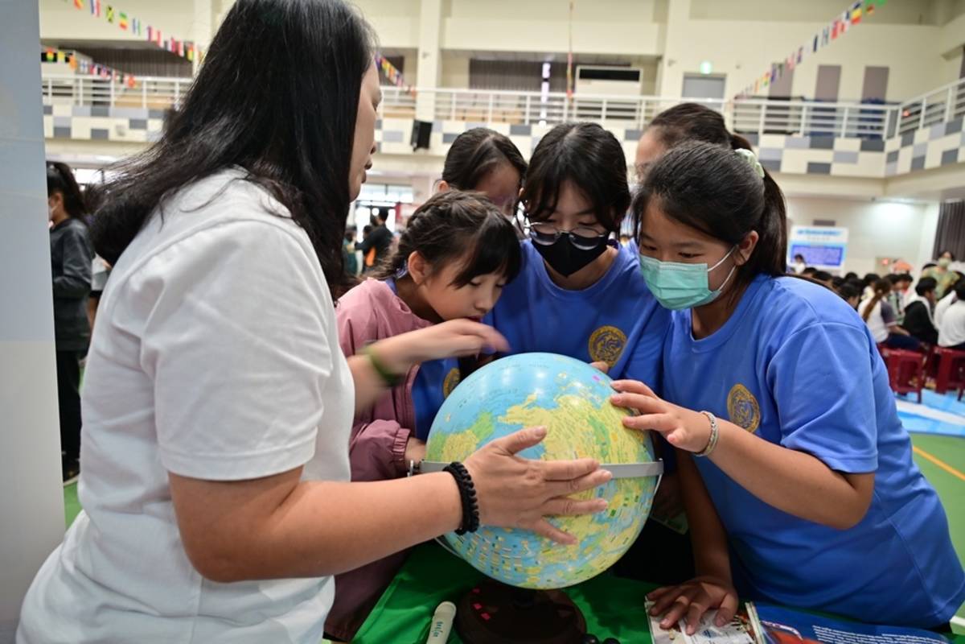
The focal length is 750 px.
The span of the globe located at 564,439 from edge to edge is 29.3 centimeters.
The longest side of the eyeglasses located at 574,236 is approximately 13.5 centimeters.
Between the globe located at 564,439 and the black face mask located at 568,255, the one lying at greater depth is the black face mask.
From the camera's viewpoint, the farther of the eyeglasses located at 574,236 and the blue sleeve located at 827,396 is the eyeglasses.
